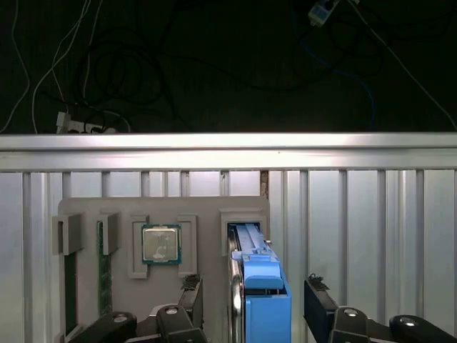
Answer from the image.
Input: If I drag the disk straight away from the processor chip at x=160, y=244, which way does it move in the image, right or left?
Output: right
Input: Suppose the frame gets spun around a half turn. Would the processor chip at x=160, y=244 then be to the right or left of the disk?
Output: right
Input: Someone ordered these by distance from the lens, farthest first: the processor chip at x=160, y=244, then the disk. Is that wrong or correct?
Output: correct
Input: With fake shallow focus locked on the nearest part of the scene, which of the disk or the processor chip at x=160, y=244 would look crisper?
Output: the disk
